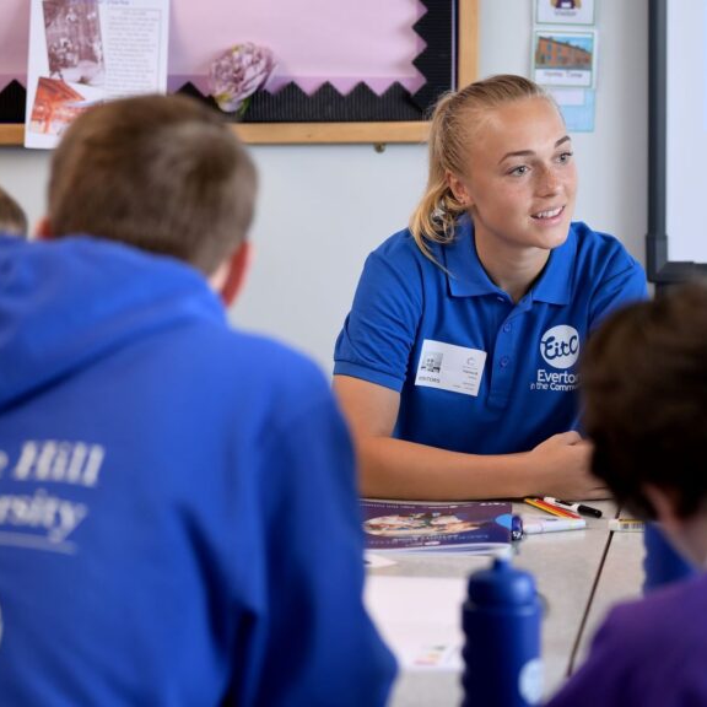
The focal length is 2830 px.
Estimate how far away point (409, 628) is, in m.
2.899
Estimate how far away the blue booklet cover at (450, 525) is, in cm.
317.1
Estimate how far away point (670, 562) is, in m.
2.814
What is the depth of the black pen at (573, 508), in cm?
328.2
